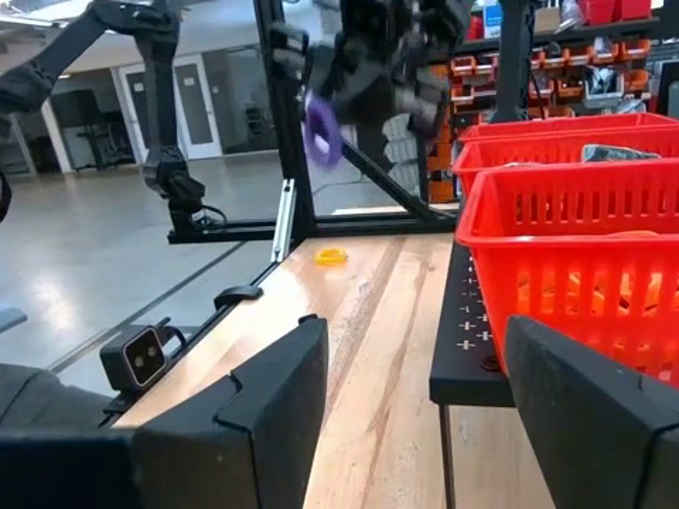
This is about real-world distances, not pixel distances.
Going straight from the point at (418, 283) to the point at (500, 303) covers 44.6 cm.
The depth of the point at (367, 92) is 39.7 cm.
Along the depth axis, the point at (98, 91) lies beyond the point at (418, 283) by 401.9 cm.
The distance between the lens and the point at (577, 348) is 8.4 cm.
Relative to the camera, the point at (500, 303) sits at a depth of 16.1 cm.
A straight line from the point at (577, 348) to the point at (200, 68) would be 490.6 cm long.
The distance of the point at (367, 92) from the point at (480, 245) is about 28.0 cm.
